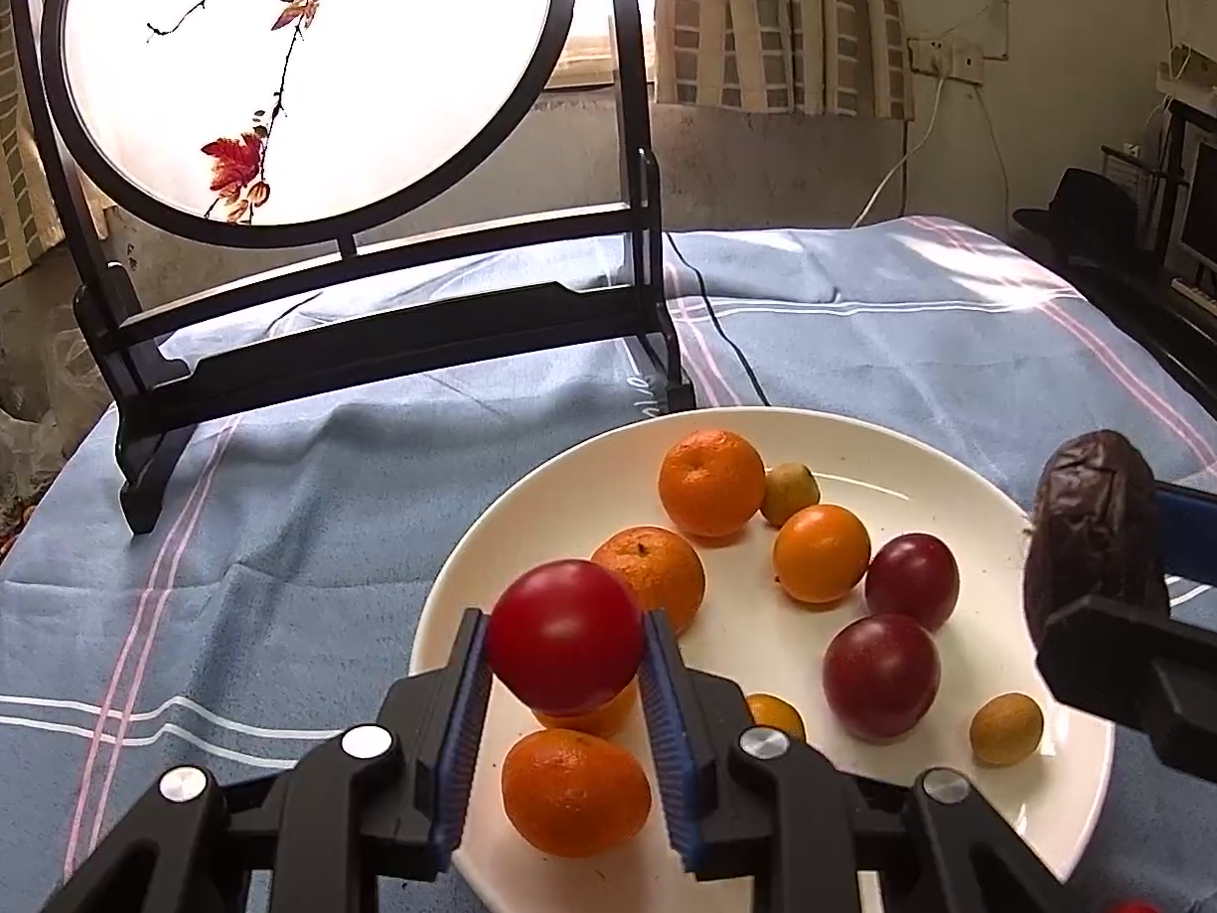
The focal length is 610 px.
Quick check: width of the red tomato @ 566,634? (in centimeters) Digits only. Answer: 2.9
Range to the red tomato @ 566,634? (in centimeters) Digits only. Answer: 10.3
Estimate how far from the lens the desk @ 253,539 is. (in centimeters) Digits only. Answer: 27.5
